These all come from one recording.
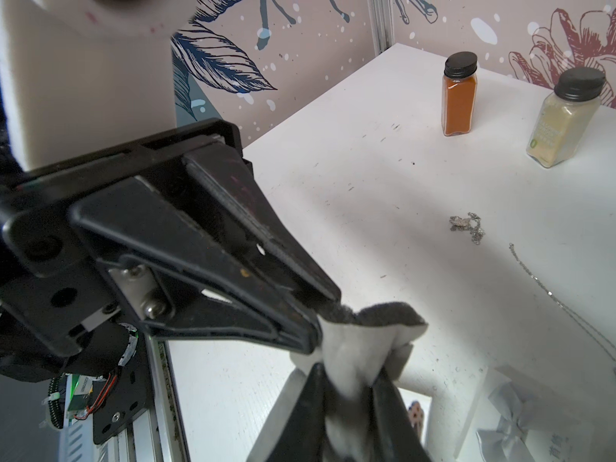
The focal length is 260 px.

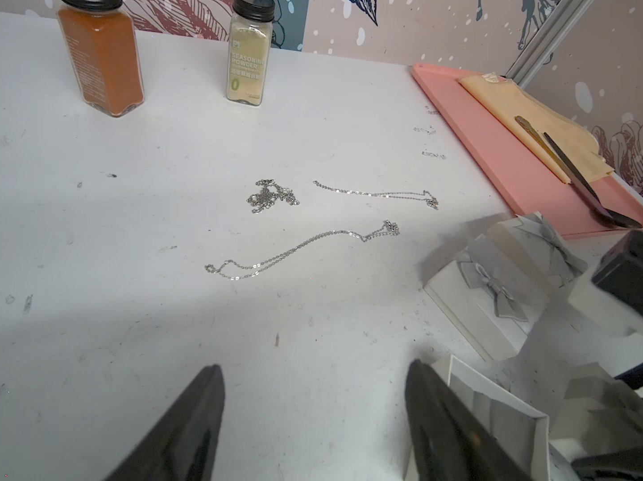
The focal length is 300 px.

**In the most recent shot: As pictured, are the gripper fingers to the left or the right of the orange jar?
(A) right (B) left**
(A) right

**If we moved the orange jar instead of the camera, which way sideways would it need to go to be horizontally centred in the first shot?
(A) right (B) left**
(B) left

